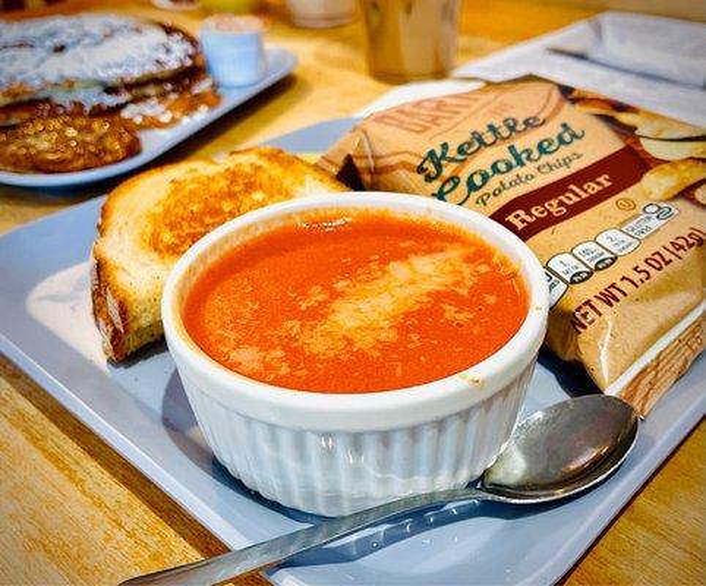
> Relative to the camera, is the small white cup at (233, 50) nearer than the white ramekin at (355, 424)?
No
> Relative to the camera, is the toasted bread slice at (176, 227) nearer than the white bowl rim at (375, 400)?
No
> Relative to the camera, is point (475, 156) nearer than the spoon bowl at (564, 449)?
No
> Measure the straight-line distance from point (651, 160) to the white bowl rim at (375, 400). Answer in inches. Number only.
7.6
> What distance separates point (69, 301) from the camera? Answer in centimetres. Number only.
42.9
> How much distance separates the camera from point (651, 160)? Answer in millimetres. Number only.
428
